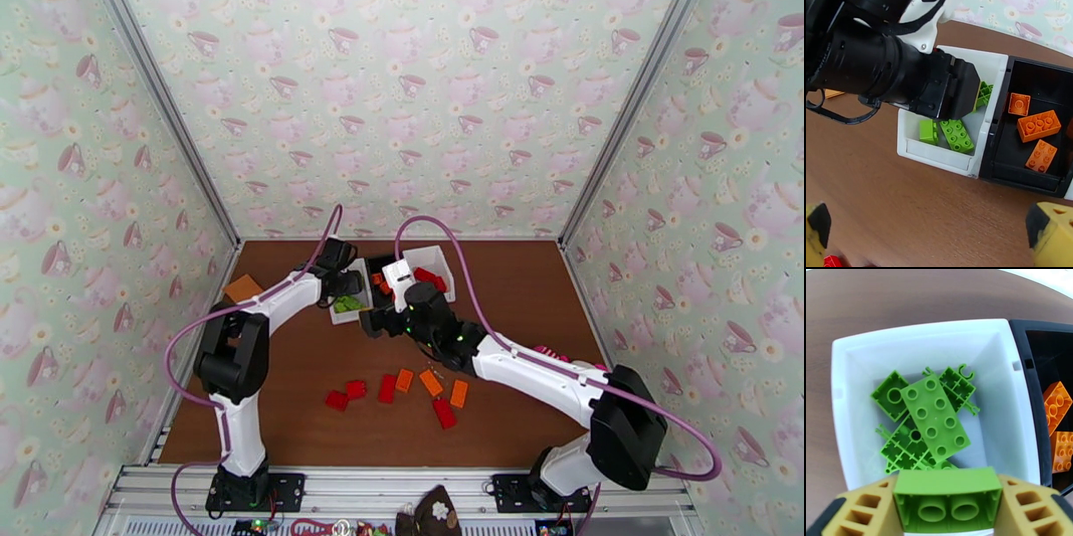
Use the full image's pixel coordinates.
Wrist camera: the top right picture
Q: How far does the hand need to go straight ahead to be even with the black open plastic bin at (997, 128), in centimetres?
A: approximately 17.0 cm
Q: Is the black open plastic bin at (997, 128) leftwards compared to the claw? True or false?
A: false
